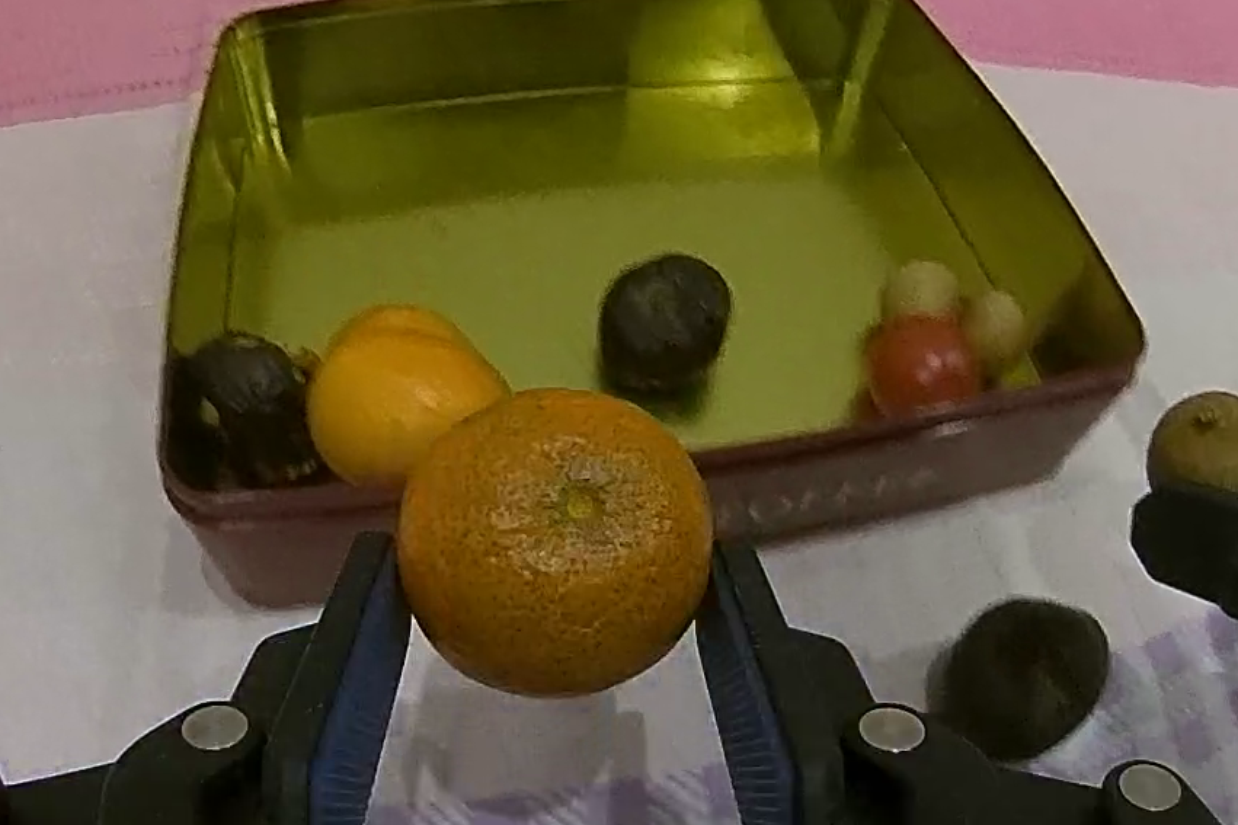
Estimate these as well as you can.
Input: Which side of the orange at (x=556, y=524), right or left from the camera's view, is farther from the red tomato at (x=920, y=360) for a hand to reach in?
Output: left
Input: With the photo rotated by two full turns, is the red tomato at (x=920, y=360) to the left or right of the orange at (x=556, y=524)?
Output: right
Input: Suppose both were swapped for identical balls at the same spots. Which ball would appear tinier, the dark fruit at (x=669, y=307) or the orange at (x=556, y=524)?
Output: the dark fruit
